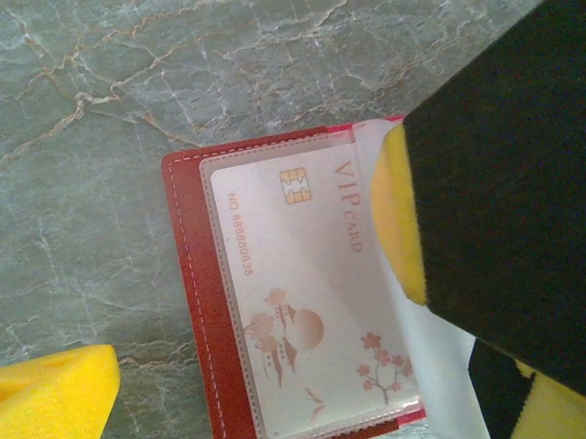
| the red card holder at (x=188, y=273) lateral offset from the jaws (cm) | left 3.4 |
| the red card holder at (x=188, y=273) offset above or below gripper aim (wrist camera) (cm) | up 0.6 |
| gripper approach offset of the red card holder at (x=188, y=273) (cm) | 2.7 |
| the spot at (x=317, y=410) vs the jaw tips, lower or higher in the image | lower |
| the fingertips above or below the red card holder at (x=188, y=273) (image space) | below |
